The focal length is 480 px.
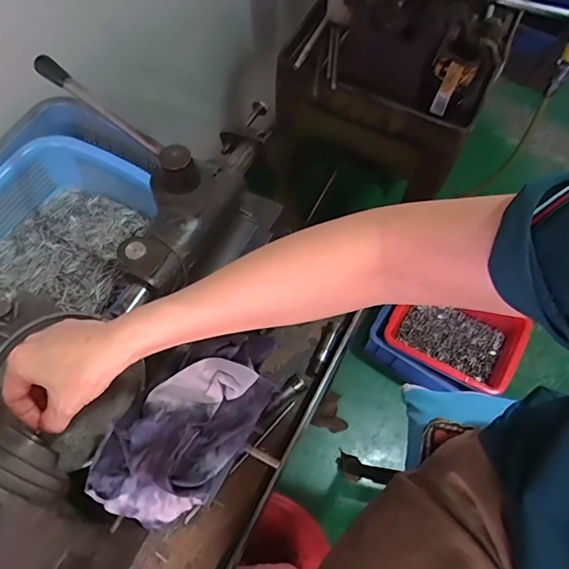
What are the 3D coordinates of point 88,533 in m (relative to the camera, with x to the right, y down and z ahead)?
(-0.171, 0.218, 0.420)

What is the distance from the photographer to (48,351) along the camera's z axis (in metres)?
0.354

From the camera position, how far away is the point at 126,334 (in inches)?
13.58

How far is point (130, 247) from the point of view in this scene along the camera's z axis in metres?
0.431

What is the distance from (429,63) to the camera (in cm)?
79.9

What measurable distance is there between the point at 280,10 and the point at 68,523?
136.8 cm

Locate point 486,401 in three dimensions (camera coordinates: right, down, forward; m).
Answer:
(0.253, 0.147, 0.602)

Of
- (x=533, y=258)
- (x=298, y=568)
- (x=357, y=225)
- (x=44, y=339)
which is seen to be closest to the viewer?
(x=533, y=258)

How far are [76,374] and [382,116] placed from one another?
707 mm

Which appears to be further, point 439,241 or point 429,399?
point 429,399

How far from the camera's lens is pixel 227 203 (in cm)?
49.1

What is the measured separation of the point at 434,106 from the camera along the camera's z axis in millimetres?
839

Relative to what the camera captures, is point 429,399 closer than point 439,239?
No

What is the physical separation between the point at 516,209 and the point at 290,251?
14.2cm

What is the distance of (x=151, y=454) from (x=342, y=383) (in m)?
1.004

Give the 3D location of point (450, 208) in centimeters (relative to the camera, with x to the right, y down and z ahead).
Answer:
(10.2, -4.7, 29.5)

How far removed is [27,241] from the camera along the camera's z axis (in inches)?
26.18

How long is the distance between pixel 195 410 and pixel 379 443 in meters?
0.994

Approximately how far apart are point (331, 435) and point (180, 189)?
98.1 centimetres

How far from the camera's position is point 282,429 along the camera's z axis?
63.0 cm

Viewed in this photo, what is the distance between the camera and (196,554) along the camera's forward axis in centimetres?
55.2

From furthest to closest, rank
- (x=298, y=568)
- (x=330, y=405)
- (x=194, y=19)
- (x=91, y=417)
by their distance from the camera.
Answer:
(x=330, y=405) → (x=194, y=19) → (x=298, y=568) → (x=91, y=417)

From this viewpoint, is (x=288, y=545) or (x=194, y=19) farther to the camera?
(x=194, y=19)
